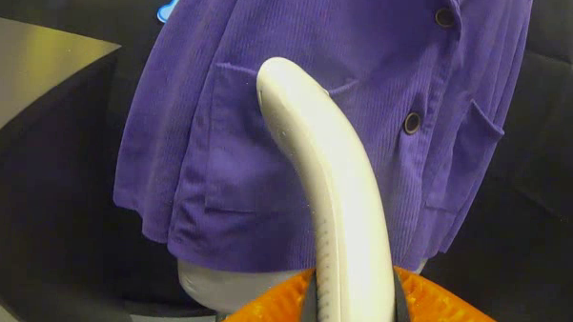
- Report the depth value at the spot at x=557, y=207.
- 49.4 centimeters
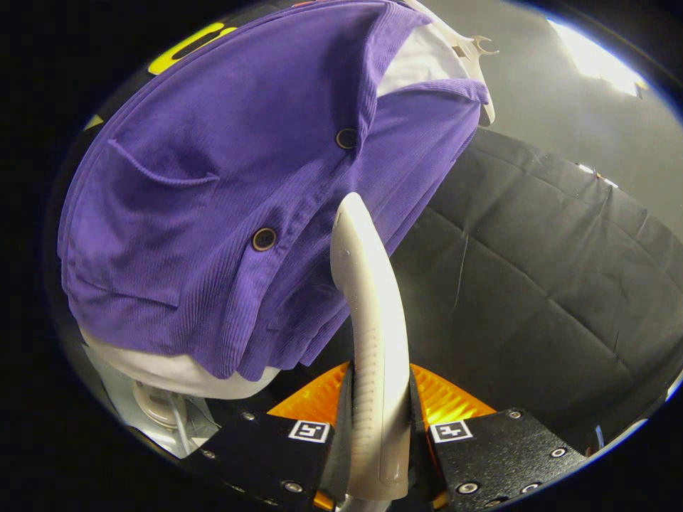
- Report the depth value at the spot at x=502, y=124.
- 56.2 centimeters
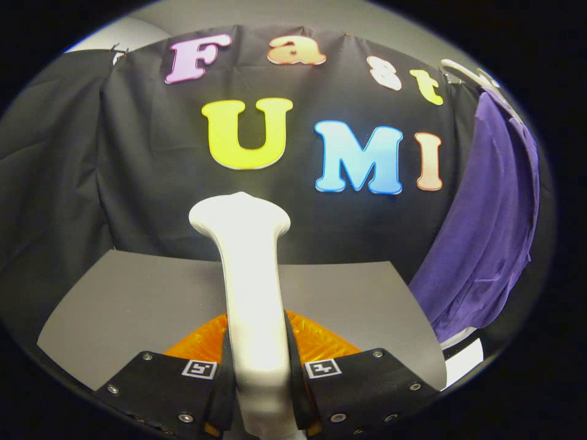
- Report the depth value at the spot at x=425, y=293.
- 27.8 centimeters
